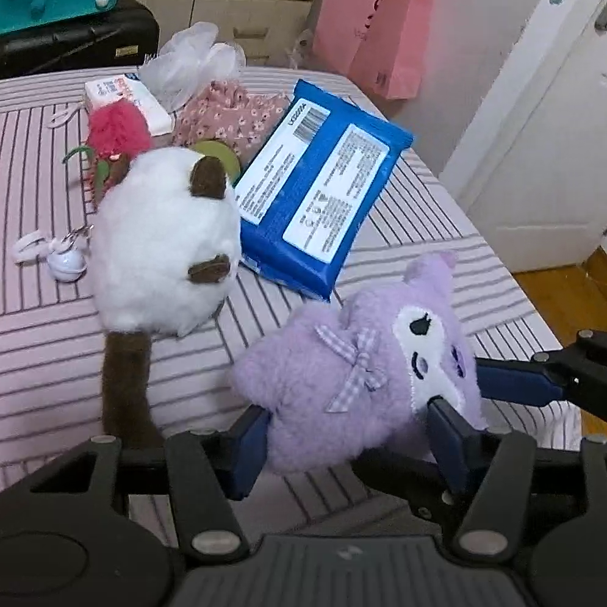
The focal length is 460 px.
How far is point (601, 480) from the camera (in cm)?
7.2
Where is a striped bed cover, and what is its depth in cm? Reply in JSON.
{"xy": [13, 307], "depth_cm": 18.1}
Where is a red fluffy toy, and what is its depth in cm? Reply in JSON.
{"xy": [119, 133], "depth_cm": 20.9}
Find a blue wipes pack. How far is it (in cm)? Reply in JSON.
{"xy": [318, 185], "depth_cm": 26.0}
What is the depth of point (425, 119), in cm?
88.1
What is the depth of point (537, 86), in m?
0.75
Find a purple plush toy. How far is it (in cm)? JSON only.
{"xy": [342, 380], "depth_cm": 15.1}
